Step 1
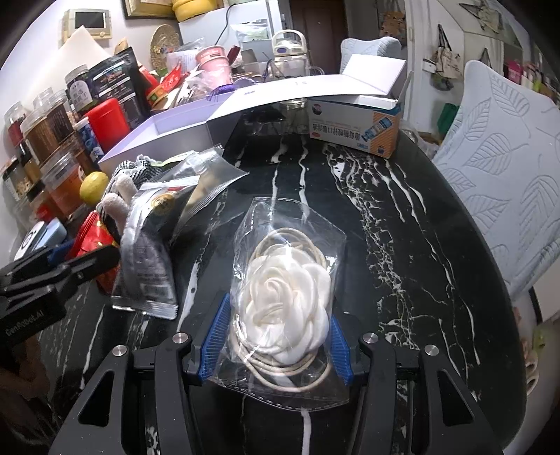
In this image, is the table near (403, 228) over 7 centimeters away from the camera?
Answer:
yep
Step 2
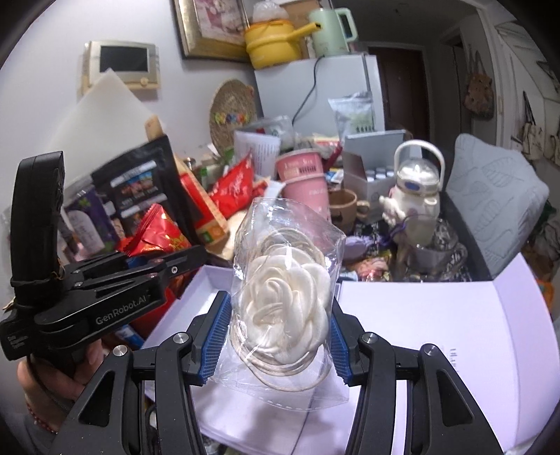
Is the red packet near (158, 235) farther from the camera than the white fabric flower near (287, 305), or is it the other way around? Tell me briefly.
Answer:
The red packet lies farther out.
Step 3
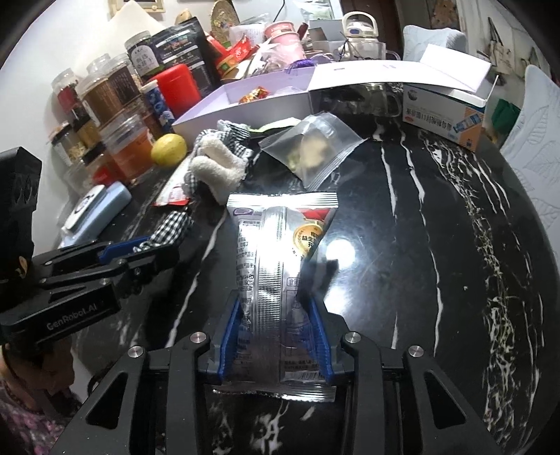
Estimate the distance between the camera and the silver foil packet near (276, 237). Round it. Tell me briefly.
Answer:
It's 10 centimeters away.
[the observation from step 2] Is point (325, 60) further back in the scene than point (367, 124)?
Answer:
yep
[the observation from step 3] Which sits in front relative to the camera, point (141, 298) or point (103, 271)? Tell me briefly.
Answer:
Point (103, 271) is nearer.
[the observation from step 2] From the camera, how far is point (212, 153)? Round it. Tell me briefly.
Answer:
Point (212, 153) sits about 62 centimeters away.
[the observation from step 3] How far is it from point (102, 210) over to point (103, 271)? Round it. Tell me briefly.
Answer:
It comes to 23 centimeters.
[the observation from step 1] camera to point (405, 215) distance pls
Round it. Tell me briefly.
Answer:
Close to 17 centimeters.
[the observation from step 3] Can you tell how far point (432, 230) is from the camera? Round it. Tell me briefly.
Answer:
Roughly 14 centimeters.
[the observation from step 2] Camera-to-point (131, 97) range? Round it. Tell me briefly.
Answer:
The depth is 34 centimeters.
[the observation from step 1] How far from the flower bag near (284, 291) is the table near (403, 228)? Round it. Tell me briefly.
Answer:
Just about 12 centimeters.
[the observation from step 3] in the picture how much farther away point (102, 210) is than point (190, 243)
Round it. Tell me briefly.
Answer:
That's about 6 centimeters.
